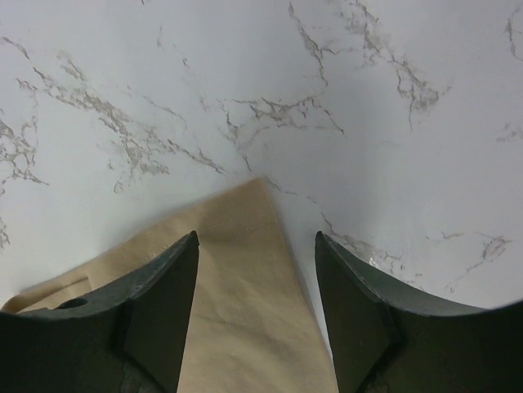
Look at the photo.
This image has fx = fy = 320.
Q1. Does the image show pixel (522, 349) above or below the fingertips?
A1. In the image, pixel (522, 349) is below the fingertips.

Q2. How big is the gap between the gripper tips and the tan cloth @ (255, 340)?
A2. The tan cloth @ (255, 340) is 5.8 centimetres away.

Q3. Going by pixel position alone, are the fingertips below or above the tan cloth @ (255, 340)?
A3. The fingertips appear above the tan cloth @ (255, 340) in the photo.

